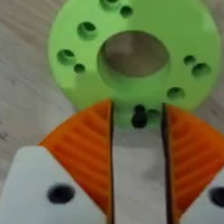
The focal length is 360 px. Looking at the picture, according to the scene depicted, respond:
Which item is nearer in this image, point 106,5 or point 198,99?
point 106,5

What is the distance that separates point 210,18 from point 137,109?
5.9cm

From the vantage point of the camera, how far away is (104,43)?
191mm

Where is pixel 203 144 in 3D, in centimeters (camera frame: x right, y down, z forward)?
(4.3, 1.5, 16.6)

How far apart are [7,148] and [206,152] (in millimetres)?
147

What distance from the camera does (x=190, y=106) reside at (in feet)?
0.62

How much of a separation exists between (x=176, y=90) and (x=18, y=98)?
0.10 meters

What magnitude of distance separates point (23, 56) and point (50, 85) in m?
0.02

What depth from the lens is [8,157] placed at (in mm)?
258

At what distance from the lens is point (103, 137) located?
0.17 metres

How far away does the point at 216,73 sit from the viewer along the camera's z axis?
0.19m

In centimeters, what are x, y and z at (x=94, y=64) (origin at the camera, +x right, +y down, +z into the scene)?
(-0.9, -2.6, 19.5)

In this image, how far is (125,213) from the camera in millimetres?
281

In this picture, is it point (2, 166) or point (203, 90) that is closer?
point (203, 90)

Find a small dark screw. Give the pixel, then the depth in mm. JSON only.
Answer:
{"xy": [139, 117], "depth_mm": 189}

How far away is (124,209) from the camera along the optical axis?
0.910 ft

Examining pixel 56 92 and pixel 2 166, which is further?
pixel 2 166

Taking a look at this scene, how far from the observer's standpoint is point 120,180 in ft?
0.85
